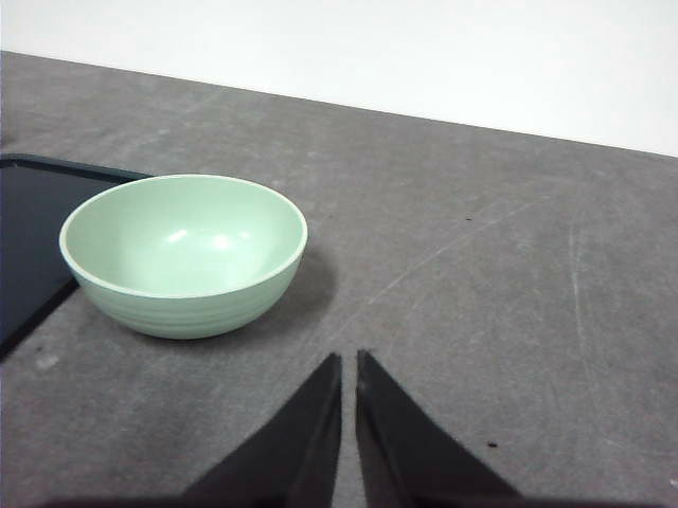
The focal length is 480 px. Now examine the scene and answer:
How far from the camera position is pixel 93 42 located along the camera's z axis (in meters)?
0.706

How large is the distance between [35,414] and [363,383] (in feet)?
0.675

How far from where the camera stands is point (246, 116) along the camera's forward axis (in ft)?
2.023

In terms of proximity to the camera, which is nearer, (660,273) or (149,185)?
(149,185)

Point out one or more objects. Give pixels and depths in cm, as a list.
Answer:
- bowl (182, 254): 34.8 cm

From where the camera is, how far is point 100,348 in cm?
27.1

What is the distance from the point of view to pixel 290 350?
288mm

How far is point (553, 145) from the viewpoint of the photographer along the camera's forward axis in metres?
0.670

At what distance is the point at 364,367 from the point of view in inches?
4.48

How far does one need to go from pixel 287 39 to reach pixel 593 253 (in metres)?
0.487

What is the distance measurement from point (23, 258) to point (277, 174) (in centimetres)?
23.5

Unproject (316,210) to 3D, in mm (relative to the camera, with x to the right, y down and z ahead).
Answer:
(-29, -39, 436)

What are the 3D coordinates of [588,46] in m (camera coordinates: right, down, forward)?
(0.311, -0.268, 0.624)

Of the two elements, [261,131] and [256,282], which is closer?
[256,282]

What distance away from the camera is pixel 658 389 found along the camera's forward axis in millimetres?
296

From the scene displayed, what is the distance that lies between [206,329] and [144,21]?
59.8 centimetres

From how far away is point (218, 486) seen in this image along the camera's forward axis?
0.069 m

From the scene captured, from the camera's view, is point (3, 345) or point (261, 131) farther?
point (261, 131)
